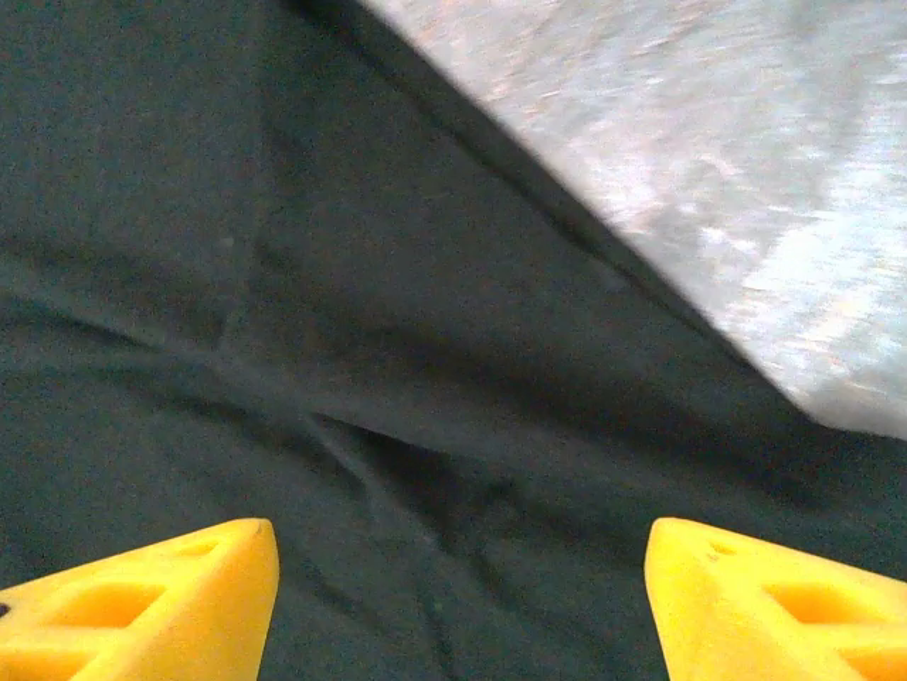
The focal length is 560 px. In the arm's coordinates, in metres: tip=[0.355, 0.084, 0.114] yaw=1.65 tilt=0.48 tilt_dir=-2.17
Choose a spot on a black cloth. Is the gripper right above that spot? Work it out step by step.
Black cloth: at (303, 304)
Spot straight below the gripper: (572, 397)
Offset right in the picture ~ -0.103 m
Offset up in the picture ~ 0.027 m
Picture right, in the arm's axes = (cos(yaw), sin(yaw)) = (cos(1.65), sin(1.65)) = (-0.079, 0.997)
Picture up, in the arm's axes = (-sin(yaw), cos(yaw)) = (-0.997, -0.079)
Move = offset right * picture right + offset up * picture up = -0.103 * (-0.079, 0.997) + 0.027 * (-0.997, -0.079) = (-0.019, -0.105) m
New position = tip + move = (0.355, 0.084) + (-0.019, -0.105) = (0.336, -0.021) m
Distance to move = sqrt((-0.019)**2 + (-0.105)**2) = 0.107 m
Lined up (within 0.02 m)? 0.107 >= 0.02, so no
